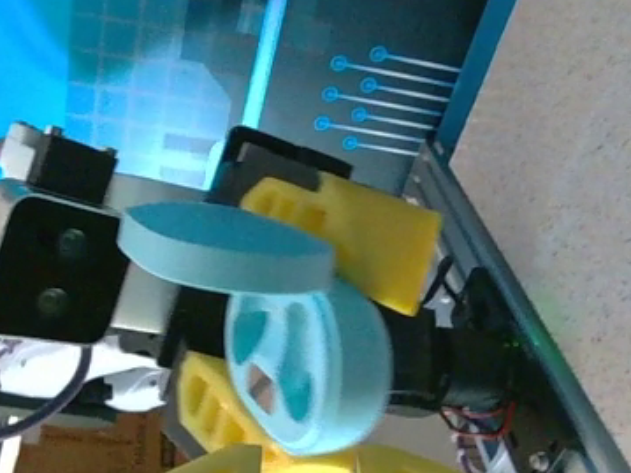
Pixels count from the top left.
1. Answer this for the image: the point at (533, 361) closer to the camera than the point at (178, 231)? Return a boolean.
false
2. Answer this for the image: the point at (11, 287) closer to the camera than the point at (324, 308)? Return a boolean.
false
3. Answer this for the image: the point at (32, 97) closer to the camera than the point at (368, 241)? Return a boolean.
false
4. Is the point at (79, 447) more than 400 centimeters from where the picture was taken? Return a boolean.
false
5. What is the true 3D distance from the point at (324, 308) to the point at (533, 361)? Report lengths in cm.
44 centimeters
